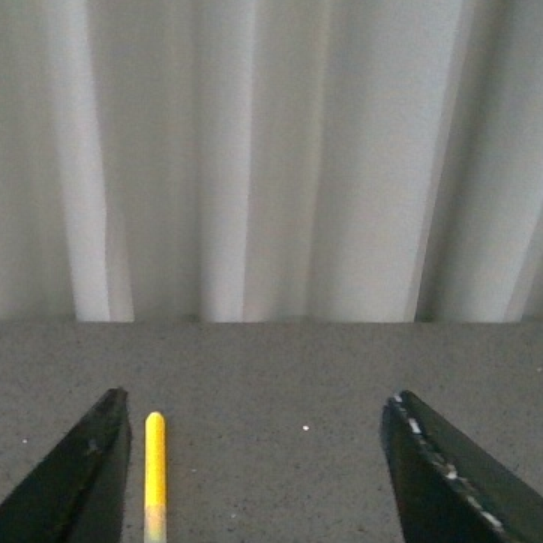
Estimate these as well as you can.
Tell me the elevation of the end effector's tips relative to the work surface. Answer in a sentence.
The tool tip's height over the work surface is 281 mm.
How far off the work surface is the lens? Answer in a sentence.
The camera is 348 mm above the work surface.
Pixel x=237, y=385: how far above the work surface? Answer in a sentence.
Relative to the work surface, the height of pixel x=237, y=385 is 0 mm.
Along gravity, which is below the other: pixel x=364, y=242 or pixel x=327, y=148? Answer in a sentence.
Of pixel x=364, y=242 and pixel x=327, y=148, pixel x=364, y=242 is lower.
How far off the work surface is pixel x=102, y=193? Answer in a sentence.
Pixel x=102, y=193 is 148 mm above the work surface.
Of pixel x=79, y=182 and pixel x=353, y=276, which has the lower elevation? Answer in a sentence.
Of pixel x=79, y=182 and pixel x=353, y=276, pixel x=353, y=276 is lower.
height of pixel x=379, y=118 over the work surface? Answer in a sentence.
Pixel x=379, y=118 is 218 mm above the work surface.
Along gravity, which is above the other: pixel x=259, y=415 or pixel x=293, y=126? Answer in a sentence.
The one that's higher is pixel x=293, y=126.
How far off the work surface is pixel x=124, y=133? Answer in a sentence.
Measured up from the work surface, pixel x=124, y=133 is at 201 mm.
